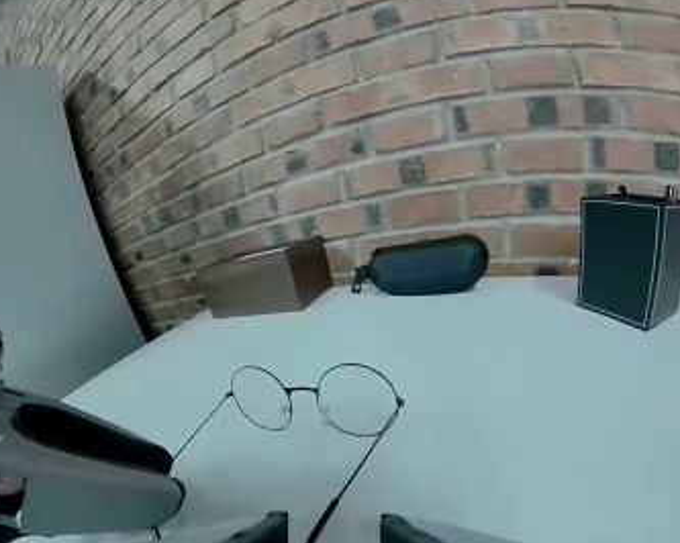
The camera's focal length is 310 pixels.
Input: Check whether the distance from the camera to the spot at pixel (250,235) is below 0.9 m. Return JSON.
Output: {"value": true}
Input: Give me the range from the camera to the spot at pixel (325,88). Give it in meters. Return JSON.
Output: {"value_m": 0.488}
Input: I'd like the distance from the camera to the spot at pixel (197,417). Give it in meters. Return JSON.
Output: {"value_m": 0.251}
Input: Which one is closer to the lens, the spot at pixel (254,156) or the spot at pixel (601,541), in this image? Return JSON.
Output: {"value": "spot at pixel (601,541)"}
Input: Distance from the spot at pixel (197,417) to the spot at pixel (250,235) (meters)? Return JSON.
Output: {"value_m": 0.425}
